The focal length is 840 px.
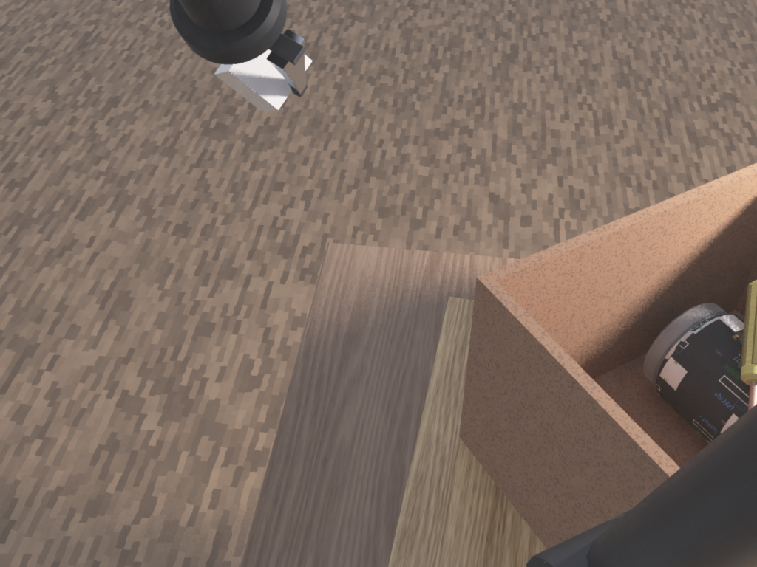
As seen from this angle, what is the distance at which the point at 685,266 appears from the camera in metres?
0.653

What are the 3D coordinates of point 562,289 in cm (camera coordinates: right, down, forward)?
(12.7, 0.4, 58.1)

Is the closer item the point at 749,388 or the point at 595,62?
the point at 749,388

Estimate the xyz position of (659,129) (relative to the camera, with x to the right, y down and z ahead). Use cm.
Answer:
(72.8, -40.0, 217.5)

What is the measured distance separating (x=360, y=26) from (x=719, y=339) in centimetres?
217.3

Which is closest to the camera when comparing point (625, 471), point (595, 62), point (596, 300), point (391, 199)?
point (625, 471)

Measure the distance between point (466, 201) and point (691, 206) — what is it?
4.451 ft

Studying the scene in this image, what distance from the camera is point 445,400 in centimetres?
67.9

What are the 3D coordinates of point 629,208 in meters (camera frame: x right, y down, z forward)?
(0.579, -0.173, 1.934)

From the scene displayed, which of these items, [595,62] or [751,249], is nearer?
[751,249]

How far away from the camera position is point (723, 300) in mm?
726

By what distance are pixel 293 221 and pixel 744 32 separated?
1.605m

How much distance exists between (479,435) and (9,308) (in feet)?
4.448

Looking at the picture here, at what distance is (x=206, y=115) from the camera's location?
2.222m

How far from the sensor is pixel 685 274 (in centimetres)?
66.1

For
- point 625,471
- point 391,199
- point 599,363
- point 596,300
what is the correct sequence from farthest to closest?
point 391,199 → point 599,363 → point 596,300 → point 625,471

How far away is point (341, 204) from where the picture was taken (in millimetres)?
1943

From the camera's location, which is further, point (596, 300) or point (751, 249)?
point (751, 249)

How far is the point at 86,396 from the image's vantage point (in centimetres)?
152.9

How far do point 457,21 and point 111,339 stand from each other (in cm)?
155.7

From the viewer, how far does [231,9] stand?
1.674 feet

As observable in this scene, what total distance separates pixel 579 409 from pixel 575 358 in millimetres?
176

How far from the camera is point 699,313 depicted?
0.632m
